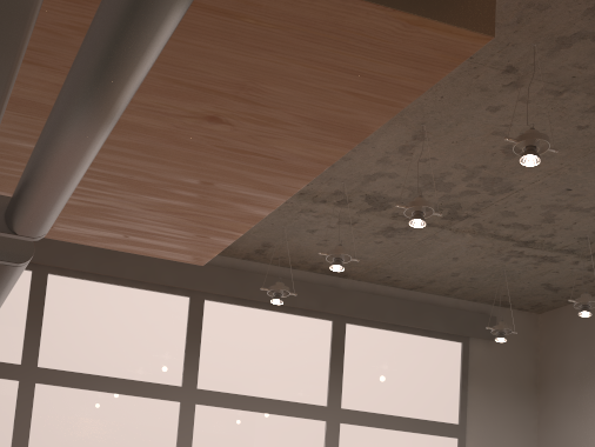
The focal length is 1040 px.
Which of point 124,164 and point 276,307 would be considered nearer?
point 124,164

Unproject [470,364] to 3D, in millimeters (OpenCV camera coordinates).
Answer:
(1237, 1001, 7405)

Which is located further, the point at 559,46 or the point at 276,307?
the point at 276,307

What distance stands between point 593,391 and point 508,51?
11.8 feet

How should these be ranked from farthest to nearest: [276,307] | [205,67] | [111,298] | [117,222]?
[276,307] > [111,298] > [117,222] > [205,67]

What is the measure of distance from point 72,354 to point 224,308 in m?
1.05

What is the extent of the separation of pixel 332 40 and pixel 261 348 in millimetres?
4468

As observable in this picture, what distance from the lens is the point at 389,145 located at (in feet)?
16.5

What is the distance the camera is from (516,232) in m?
6.07

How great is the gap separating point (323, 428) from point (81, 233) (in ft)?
10.6

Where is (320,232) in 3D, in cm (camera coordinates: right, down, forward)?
(14, 6, 629)

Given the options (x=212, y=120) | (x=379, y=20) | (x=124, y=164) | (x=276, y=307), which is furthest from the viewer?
(x=276, y=307)

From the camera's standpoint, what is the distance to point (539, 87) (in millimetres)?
4391

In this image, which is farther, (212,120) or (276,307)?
(276,307)

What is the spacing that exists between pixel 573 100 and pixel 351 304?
2.93 m

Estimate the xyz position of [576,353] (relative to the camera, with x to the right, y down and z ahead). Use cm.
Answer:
(194, 91, 726)

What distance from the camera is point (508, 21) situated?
393cm

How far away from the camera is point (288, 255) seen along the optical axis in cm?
678

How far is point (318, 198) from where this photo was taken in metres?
5.75

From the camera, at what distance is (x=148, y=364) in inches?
255

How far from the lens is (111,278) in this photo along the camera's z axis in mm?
6519

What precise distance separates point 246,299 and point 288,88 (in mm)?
4177

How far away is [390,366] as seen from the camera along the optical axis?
7142mm
